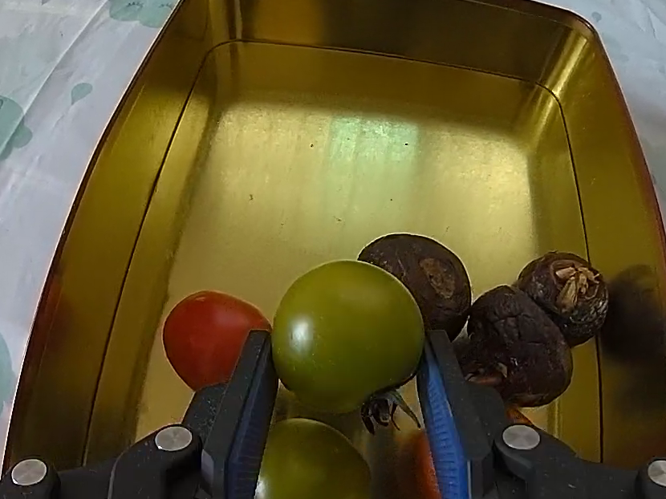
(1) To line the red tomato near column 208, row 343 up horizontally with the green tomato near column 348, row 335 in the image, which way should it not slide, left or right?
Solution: Left.
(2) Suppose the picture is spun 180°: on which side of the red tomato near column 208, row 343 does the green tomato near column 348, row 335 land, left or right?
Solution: Left.
